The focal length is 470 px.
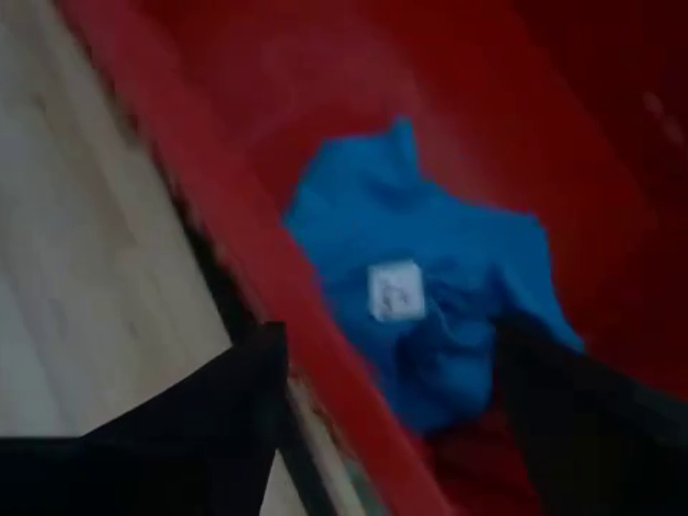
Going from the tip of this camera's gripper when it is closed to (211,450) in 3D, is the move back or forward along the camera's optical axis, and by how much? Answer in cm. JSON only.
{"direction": "back", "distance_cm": 4.7}

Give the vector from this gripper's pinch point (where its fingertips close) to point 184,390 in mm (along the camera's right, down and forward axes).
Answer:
(-35, 1, -39)

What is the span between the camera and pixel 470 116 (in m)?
0.437

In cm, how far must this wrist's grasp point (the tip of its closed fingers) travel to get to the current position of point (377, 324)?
23.6

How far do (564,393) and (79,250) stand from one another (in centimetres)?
37.7

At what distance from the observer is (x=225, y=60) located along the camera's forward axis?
400 millimetres

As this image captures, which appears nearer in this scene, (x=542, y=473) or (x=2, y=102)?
(x=542, y=473)

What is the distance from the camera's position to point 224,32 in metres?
0.405

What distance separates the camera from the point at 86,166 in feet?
1.238

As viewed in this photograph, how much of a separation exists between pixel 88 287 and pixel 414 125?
1.008 feet

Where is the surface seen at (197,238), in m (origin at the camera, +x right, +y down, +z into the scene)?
(-0.124, -0.016, 0.390)

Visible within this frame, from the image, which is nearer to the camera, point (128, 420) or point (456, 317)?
point (128, 420)

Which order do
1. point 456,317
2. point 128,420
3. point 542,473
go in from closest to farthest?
point 128,420, point 542,473, point 456,317

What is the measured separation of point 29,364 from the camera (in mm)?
334

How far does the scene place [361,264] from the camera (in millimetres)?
361

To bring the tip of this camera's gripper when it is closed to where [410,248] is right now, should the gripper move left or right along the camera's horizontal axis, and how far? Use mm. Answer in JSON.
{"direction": "right", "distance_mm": 43}

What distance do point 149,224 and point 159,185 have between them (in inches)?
1.38

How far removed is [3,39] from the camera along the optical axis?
15.05 inches

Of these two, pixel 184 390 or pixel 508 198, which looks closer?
pixel 184 390

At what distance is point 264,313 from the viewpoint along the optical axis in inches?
5.94

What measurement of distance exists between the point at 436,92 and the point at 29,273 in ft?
1.238

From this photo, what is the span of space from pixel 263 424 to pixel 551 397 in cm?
5.2

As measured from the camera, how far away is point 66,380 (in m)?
0.339

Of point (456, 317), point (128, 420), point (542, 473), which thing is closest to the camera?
point (128, 420)

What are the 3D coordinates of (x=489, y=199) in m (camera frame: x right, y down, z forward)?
(0.133, -0.053, 0.422)

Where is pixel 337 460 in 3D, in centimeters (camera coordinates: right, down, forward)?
(-0.5, 16.5, 37.5)

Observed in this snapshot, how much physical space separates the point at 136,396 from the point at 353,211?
0.220 metres
